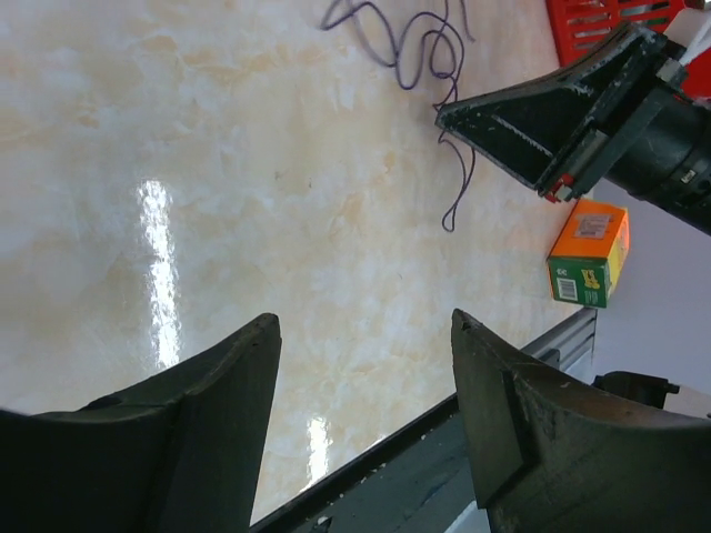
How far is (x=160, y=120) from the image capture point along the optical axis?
0.599ft

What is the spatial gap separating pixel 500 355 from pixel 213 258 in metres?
0.152

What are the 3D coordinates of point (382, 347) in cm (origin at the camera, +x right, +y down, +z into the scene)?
(1.6, 5.8, 31.8)

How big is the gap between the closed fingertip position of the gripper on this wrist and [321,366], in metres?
0.134

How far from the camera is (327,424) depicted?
0.929 feet

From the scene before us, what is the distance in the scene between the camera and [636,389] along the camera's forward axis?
450mm

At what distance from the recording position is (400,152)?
0.307m

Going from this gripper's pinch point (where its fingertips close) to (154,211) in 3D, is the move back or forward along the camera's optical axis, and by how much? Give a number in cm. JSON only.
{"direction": "forward", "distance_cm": 3.6}

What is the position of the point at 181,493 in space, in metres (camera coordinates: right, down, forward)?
(-0.030, 0.038, 0.071)

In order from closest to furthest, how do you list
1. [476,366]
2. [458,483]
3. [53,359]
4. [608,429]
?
[608,429]
[476,366]
[53,359]
[458,483]

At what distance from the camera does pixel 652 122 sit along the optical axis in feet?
0.786

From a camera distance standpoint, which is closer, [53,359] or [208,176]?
[53,359]

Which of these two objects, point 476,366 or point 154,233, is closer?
point 476,366

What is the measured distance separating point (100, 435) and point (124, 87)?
0.164 metres

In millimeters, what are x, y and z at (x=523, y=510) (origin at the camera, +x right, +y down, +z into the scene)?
(30, 45, 80)

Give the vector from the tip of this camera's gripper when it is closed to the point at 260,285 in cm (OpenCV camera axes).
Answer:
(-5.4, -0.9, 8.2)

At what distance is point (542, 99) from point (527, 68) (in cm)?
22.3

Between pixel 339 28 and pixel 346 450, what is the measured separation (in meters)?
0.271

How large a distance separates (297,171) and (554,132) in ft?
0.521

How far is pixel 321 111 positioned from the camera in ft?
0.813

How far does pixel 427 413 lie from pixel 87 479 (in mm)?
352

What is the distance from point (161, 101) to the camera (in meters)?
0.182

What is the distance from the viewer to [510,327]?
491 mm

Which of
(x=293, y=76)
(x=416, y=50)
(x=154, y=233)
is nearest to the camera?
(x=154, y=233)

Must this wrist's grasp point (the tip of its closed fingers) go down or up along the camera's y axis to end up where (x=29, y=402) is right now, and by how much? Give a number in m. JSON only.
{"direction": "down", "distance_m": 0.031}

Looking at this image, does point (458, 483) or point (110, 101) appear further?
point (458, 483)

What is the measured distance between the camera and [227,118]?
0.205 m
